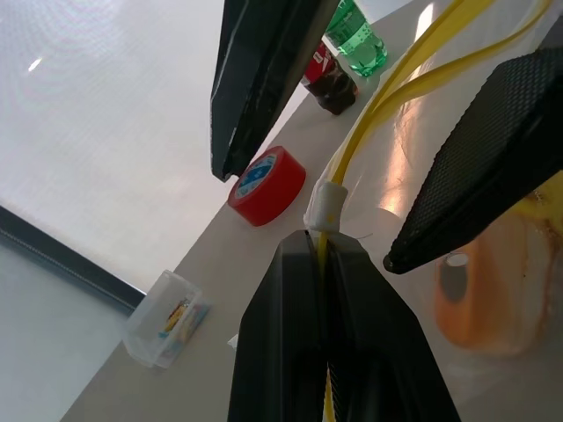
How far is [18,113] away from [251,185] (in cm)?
54.3

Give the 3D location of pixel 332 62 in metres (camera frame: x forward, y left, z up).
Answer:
(0.507, -0.072, 0.222)

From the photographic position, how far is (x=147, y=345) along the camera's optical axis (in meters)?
0.45

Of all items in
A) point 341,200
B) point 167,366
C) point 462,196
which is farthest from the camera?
point 167,366

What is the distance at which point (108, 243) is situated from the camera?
0.81m

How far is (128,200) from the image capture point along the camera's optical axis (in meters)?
0.82

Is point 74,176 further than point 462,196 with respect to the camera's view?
Yes

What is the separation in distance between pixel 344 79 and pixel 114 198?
0.58 metres

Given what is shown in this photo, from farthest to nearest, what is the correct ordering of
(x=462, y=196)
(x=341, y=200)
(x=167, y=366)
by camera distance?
(x=167, y=366)
(x=341, y=200)
(x=462, y=196)

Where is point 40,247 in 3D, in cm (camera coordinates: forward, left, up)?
(72.9, 51.0, -6.8)

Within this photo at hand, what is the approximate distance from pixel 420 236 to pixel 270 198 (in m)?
0.41

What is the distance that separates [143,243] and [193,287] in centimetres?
44.5

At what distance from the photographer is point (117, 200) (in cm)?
80.4

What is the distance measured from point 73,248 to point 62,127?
26.5 cm

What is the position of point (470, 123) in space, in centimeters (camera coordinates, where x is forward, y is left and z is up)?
(7.9, -4.3, 2.1)

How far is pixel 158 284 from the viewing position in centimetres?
51.0

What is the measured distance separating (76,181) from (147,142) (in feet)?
0.57

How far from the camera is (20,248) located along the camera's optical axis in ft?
2.35

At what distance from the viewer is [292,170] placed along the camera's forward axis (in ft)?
1.61

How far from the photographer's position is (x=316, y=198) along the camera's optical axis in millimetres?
94

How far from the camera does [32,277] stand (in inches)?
29.13

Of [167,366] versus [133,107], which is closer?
[167,366]

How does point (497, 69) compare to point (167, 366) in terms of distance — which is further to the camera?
point (167, 366)
